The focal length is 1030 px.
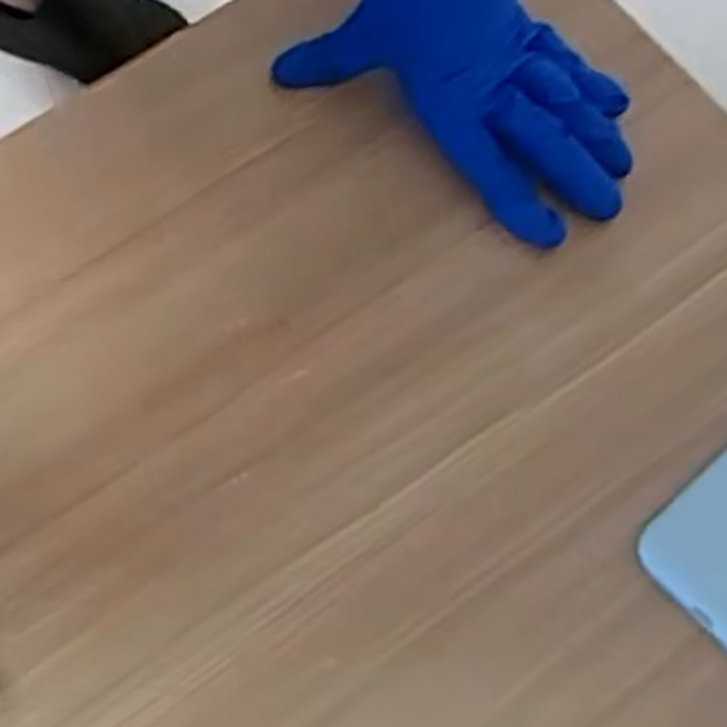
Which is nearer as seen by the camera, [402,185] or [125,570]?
[125,570]

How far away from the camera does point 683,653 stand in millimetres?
415

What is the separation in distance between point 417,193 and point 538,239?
0.189 ft

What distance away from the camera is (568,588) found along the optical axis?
425 millimetres

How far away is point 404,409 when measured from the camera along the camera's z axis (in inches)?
17.43

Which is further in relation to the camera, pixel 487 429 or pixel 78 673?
pixel 487 429

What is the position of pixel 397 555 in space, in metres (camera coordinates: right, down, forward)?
(0.014, 0.079, 0.419)

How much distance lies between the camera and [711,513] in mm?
430

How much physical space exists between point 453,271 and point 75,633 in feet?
0.742

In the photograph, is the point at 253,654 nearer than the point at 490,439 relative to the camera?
Yes

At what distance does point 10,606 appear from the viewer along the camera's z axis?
15.30 inches

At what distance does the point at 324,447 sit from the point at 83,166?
0.184 meters

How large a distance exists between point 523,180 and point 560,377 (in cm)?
8.9

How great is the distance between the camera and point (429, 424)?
0.442 meters

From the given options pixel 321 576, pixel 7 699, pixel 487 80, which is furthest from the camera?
pixel 487 80

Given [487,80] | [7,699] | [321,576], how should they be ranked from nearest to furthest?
[7,699] → [321,576] → [487,80]

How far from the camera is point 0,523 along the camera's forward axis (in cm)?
40.5

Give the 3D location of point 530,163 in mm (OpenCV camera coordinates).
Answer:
(71, -85, 481)

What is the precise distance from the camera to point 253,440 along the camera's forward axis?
0.430 meters

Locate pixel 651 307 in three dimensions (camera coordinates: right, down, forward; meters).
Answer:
(0.123, -0.021, 0.470)

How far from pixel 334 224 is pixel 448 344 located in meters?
0.074

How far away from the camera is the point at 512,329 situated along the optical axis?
1.524ft

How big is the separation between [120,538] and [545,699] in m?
0.183
